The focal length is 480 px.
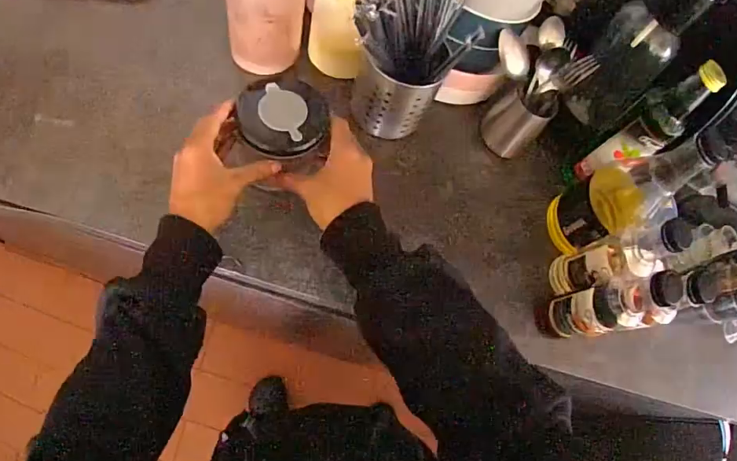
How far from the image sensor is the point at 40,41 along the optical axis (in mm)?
549

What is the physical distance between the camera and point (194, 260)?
0.385m

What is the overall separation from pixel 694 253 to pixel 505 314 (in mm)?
297

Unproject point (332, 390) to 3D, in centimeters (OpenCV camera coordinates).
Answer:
(-8.7, 40.9, 119.2)

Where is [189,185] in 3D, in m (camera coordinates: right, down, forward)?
(-0.153, -0.041, 0.398)

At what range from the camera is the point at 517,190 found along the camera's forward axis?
1.997 ft

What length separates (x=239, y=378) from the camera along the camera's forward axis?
4.102 feet

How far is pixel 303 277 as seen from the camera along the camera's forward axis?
525mm

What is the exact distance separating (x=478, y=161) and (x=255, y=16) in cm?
32.2

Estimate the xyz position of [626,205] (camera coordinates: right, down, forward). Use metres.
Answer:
(0.315, -0.037, 0.528)

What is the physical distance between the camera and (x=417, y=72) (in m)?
0.490

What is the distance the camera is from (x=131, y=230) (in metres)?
0.516

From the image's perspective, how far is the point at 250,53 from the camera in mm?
540

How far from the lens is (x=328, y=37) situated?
1.723 ft
